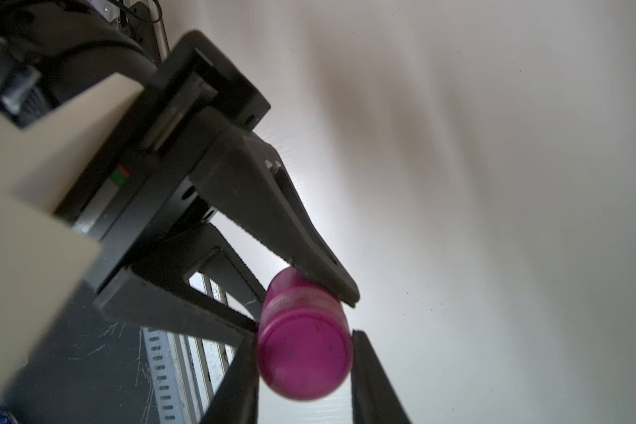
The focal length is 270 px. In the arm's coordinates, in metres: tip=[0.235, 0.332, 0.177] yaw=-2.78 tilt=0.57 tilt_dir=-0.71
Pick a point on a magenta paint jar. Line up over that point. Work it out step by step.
Magenta paint jar: at (303, 338)
Going straight down, the gripper lands at: (300, 353)
Gap right in the picture ≈ 0.004 m
Gap up in the picture ≈ 0.009 m
Picture right, in the arm's axes = (cos(yaw), sin(yaw)) = (cos(-2.78), sin(-2.78)) = (-0.935, -0.354)
Picture up, in the arm's axes = (-sin(yaw), cos(yaw)) = (0.354, -0.935)
Move = gap right × picture right + gap up × picture up = 0.004 × (-0.935, -0.354) + 0.009 × (0.354, -0.935) = (-0.001, -0.010) m
New position = tip + move = (0.235, 0.332) + (-0.001, -0.010) = (0.234, 0.322) m
Length of the move = √((-0.001)² + (-0.010)²) = 0.010 m
Lined up already (within 0.02 m)? 0.010 < 0.02, so yes
